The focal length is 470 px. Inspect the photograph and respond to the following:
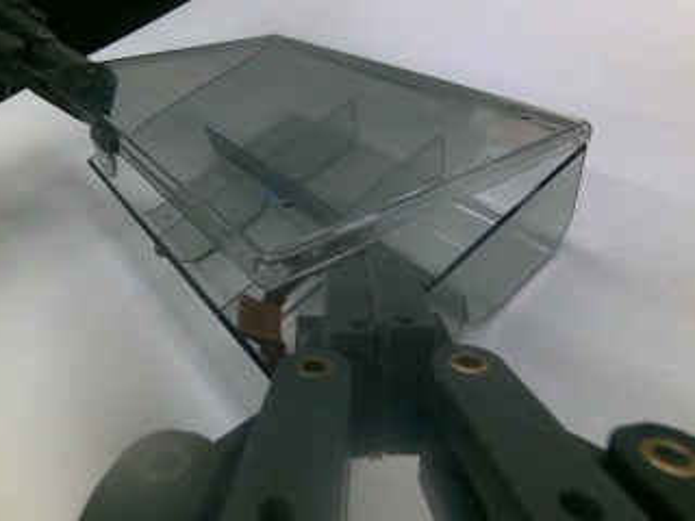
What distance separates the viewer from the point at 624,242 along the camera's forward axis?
0.179m

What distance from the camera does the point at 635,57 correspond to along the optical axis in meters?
0.251

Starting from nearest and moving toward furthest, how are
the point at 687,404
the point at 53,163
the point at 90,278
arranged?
the point at 687,404
the point at 90,278
the point at 53,163

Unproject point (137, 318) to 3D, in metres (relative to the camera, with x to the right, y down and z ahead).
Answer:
(-0.095, 0.026, 0.208)

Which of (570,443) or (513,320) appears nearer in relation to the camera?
(570,443)

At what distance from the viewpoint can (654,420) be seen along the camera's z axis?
138 mm

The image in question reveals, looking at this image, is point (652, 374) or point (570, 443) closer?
point (570, 443)

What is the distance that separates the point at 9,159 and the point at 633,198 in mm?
414

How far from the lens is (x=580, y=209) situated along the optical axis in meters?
0.194

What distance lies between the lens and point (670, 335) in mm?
153

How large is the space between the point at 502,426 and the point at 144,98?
0.212m

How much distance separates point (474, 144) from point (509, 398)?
0.120 m

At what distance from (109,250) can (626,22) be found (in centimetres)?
31.3

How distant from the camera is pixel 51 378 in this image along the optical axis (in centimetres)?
19.7

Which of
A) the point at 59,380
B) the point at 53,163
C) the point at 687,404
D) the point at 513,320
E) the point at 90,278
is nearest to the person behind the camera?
the point at 687,404

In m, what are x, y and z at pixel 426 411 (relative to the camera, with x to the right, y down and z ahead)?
(0.012, 0.024, 0.076)

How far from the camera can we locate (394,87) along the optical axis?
0.677 feet

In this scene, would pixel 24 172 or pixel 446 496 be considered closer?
pixel 446 496

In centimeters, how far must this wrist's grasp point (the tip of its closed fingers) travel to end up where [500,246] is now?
5.6

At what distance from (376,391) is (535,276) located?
120 millimetres

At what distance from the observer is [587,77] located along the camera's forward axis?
25.0cm

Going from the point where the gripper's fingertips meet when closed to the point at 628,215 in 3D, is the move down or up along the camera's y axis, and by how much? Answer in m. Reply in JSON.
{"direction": "up", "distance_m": 0.023}

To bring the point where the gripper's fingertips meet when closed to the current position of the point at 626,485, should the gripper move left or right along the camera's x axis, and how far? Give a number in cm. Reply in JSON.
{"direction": "right", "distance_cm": 2.9}

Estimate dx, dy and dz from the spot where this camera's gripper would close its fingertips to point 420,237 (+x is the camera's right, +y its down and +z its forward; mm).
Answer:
(28, -16, 86)

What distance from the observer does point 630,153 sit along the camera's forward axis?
0.208 meters

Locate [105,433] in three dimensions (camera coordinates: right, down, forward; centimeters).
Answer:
(-9.2, 6.5, 17.3)
